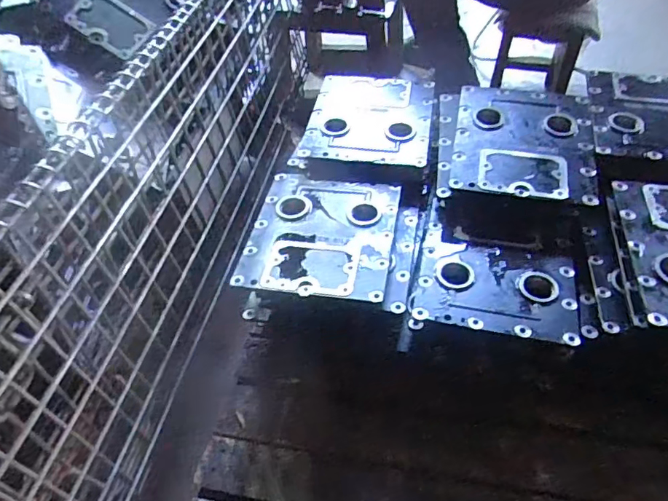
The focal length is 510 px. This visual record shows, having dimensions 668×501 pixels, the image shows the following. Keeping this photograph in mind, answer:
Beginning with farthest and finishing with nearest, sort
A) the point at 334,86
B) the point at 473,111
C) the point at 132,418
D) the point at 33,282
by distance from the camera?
the point at 334,86 → the point at 473,111 → the point at 132,418 → the point at 33,282

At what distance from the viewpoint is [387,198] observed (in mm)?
813

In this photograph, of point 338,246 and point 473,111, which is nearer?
point 338,246

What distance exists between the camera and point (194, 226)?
816 mm

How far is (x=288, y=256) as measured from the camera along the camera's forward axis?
2.417ft

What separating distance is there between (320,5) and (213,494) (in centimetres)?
122.2

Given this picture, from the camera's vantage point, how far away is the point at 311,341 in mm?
827

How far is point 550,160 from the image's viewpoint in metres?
0.805

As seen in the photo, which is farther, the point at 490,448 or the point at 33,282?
the point at 490,448

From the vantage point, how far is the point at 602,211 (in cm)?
78.3

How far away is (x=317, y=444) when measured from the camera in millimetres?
780

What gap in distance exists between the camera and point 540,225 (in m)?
0.756

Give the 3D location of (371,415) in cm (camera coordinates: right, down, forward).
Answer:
(5.8, 25.3, 77.8)

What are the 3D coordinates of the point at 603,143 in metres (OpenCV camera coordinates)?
(0.440, -0.174, 0.814)

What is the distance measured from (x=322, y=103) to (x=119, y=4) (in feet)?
1.313

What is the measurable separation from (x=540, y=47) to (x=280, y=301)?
139.7 centimetres

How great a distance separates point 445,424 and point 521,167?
416 millimetres

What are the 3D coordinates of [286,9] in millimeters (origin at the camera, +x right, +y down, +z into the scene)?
(-119, -612, 1290)

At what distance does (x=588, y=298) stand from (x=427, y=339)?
24.3 cm

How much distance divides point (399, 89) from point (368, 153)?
20.5cm

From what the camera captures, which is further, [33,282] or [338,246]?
[338,246]

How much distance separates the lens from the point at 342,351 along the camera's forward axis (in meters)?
0.812

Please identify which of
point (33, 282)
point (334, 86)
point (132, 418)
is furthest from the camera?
point (334, 86)
